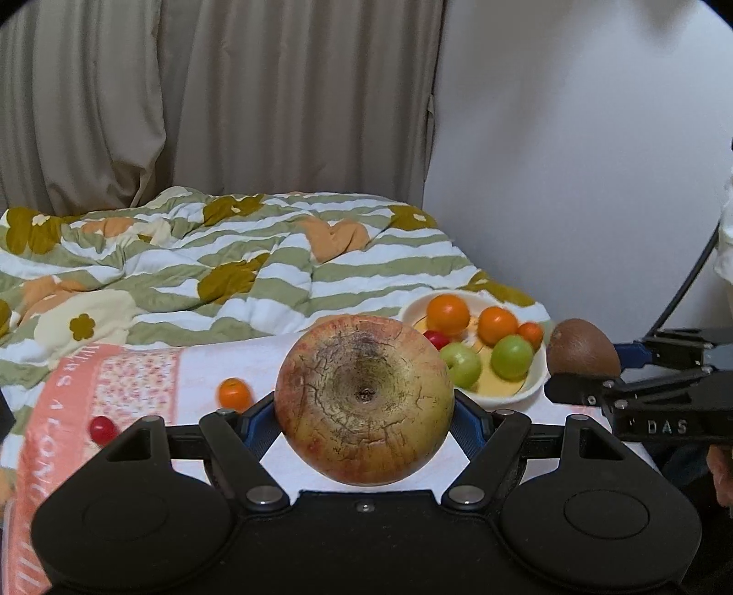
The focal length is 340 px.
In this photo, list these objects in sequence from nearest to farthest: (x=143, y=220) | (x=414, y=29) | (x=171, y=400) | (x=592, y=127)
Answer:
(x=171, y=400) < (x=592, y=127) < (x=143, y=220) < (x=414, y=29)

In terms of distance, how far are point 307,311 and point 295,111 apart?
918 millimetres

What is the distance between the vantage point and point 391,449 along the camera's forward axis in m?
0.109

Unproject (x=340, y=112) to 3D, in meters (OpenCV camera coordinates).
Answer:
(-0.106, -0.852, 1.221)

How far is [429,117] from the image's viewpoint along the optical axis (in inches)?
48.22

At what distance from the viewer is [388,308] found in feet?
2.367

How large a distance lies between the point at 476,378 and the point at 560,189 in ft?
2.439

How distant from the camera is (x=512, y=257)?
3.382 ft

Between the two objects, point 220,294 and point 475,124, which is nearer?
point 220,294

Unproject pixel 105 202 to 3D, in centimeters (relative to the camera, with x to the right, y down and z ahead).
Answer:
(-103.0, -46.3, 100.4)

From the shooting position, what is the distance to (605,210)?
0.671 meters

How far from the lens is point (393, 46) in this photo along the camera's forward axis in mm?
1064

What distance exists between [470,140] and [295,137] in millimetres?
691

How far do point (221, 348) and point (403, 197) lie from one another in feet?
4.388

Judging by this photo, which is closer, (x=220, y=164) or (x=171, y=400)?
(x=171, y=400)

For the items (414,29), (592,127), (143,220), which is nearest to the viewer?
(592,127)

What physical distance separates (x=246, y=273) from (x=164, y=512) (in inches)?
30.06

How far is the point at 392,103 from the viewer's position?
125.3 centimetres

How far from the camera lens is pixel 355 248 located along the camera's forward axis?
982 millimetres

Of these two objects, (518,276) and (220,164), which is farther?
(220,164)

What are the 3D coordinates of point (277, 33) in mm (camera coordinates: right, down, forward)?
(-334, -1082, 920)

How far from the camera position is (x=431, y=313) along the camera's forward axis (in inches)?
16.86

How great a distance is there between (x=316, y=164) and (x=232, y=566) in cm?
151.2
